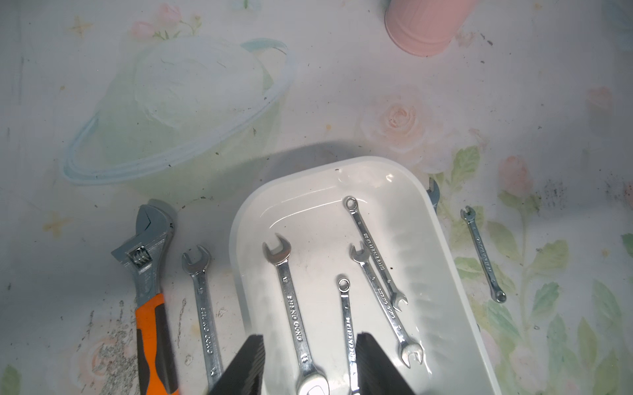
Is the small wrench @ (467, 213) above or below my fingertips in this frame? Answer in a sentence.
The small wrench @ (467, 213) appears above the fingertips in the frame.
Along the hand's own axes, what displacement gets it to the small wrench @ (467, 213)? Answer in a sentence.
The fingertips will meet the small wrench @ (467, 213) after a gripper-frame move of 17.8 cm to the right, 2.7 cm down and 15.9 cm forward.
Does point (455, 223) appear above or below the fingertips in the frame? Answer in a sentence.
In the frame, point (455, 223) is above the fingertips.
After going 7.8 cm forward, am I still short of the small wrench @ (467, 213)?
yes
